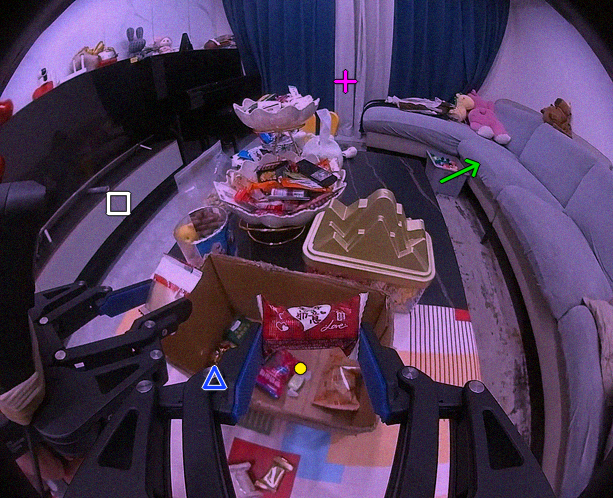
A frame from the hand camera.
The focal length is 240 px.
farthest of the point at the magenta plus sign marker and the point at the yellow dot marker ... the point at the magenta plus sign marker
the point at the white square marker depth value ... 950 mm
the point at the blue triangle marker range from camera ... 71 mm
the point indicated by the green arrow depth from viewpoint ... 1054 mm
